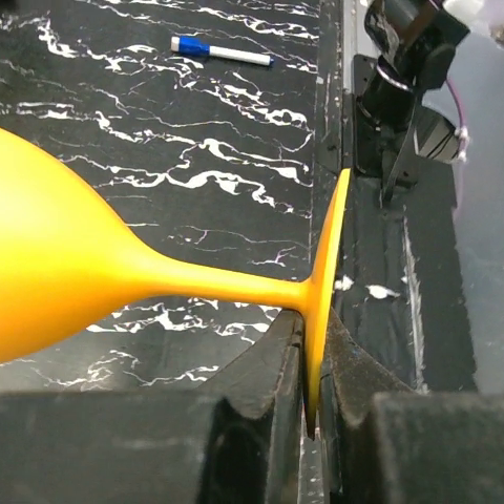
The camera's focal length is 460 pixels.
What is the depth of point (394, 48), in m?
0.413
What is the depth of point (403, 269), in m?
0.420
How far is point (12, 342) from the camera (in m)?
0.120
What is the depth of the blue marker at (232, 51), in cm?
49.6
